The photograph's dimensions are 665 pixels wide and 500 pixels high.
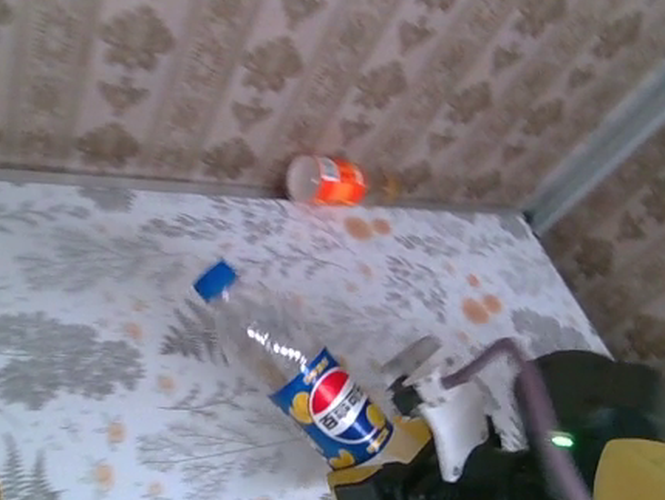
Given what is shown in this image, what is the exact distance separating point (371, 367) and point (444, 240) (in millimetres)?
271

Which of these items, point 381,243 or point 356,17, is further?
point 381,243

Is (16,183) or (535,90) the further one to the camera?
(535,90)

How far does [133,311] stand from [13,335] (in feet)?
0.347

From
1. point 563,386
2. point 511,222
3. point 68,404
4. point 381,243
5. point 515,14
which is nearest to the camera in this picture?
point 563,386

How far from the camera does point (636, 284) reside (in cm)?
90.5

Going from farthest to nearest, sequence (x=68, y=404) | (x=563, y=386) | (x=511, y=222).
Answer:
(x=511, y=222), (x=68, y=404), (x=563, y=386)

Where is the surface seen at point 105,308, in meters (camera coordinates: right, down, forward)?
(-0.207, 0.054, 0.535)

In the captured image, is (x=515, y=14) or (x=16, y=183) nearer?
(x=16, y=183)

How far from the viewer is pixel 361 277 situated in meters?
0.720

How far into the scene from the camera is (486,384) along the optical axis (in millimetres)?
706

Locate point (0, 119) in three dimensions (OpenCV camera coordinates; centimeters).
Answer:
(-32.1, -12.6, 55.7)

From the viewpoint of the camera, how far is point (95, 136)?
61.3 cm

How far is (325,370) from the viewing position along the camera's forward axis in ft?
1.348

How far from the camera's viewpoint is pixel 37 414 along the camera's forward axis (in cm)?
45.0

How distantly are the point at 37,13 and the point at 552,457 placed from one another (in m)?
0.502

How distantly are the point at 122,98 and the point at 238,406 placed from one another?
0.322 meters

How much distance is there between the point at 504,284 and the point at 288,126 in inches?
14.76

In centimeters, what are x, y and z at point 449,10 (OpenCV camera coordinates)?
(12.2, -25.2, 64.2)

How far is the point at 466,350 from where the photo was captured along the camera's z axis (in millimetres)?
727

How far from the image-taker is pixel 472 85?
0.750 meters

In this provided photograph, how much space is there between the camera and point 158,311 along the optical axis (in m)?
0.559

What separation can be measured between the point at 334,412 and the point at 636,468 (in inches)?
13.00
